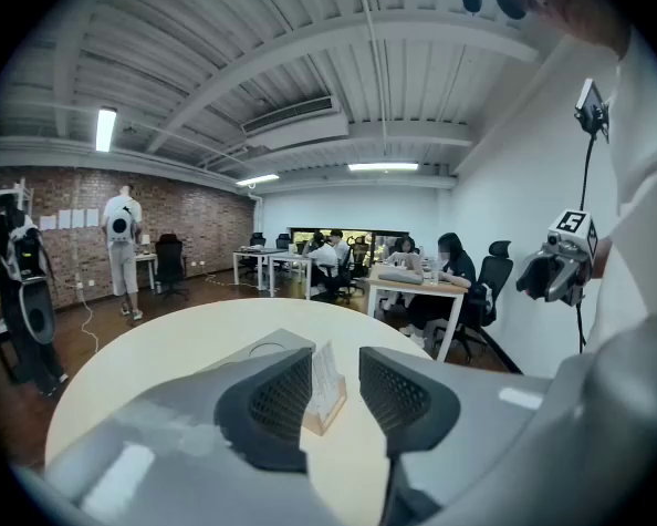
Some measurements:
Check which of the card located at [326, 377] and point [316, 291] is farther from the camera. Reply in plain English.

That would be point [316, 291].

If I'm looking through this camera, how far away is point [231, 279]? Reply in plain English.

3.47 m.

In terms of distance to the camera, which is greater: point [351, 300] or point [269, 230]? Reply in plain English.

Point [269, 230].

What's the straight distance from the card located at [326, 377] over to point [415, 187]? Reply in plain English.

I'd say 4.04 m.

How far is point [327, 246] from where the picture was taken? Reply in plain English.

Its depth is about 2.46 m.

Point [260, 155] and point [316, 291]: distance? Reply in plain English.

About 2.70 m, straight-line.

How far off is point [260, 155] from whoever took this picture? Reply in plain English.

The depth is 2.68 m.

